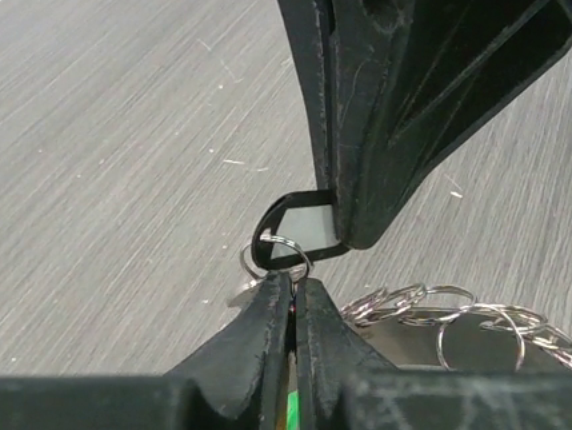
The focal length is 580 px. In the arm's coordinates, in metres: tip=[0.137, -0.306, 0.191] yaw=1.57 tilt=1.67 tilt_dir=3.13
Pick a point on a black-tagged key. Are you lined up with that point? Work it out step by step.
Black-tagged key: at (290, 217)
Where the gripper would land if lowered vertically: (291, 289)
Error right in the image ~ 0.002 m
Error up in the image ~ 0.008 m
Image right, in the arm's axes = (cos(yaw), sin(yaw)) = (cos(1.57), sin(1.57)) = (0.001, 1.000)
Image up, in the arm's axes = (-sin(yaw), cos(yaw)) = (-1.000, 0.001)
Move = error right * image right + error up * image up = 0.002 * (0.001, 1.000) + 0.008 * (-1.000, 0.001) = (-0.008, 0.002) m
Target = tip + move = (0.137, -0.306) + (-0.008, 0.002) = (0.129, -0.304) m
Length of the move = sqrt((-0.008)**2 + 0.002**2) = 0.008 m
Lined up (within 0.02 m)? 0.008 < 0.02, so yes
